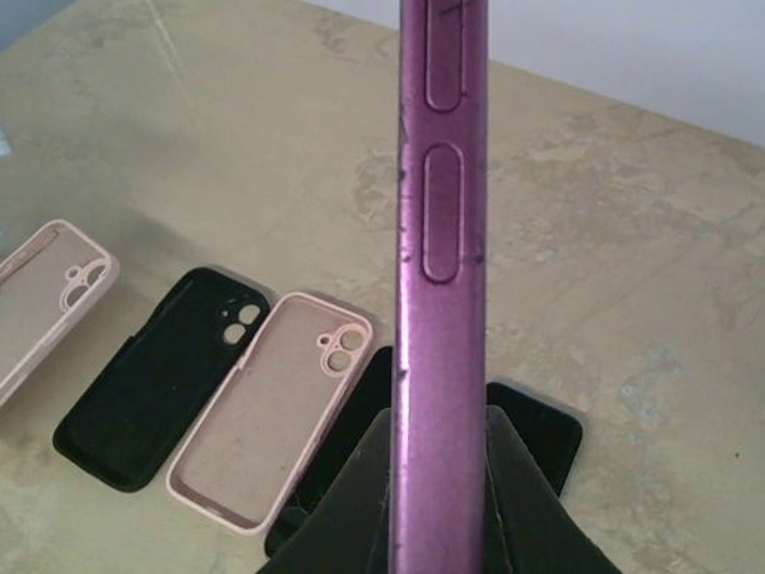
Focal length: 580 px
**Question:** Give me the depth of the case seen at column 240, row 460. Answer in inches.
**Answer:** 14.2 in.

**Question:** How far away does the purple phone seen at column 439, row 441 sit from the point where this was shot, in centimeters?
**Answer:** 5.7 cm.

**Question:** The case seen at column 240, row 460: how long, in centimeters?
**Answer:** 15.3 cm.

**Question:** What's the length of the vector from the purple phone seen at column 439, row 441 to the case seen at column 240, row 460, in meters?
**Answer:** 0.350 m.

